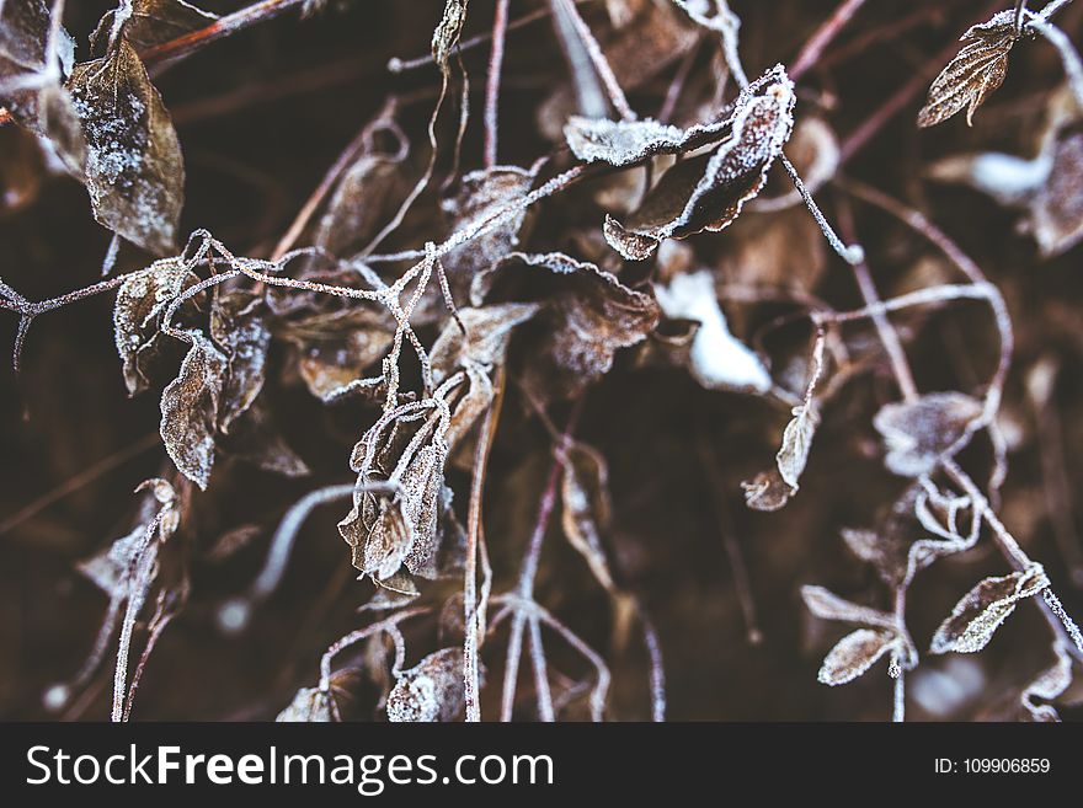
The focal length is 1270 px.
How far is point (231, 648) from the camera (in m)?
0.36
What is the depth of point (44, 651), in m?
0.37
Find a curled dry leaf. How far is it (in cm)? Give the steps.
Position in the image: (129, 150)
Edges: (110, 47), (156, 253)
Size in pixels = √((156 − 110)² + (253 − 47)²) = 211 px
Actual size ≈ 4.6 cm
Distance from the camera = focal length × actual size ÷ size in pixels = 1270 × 4.6 ÷ 211 = 27.7 cm
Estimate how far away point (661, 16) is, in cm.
31.3
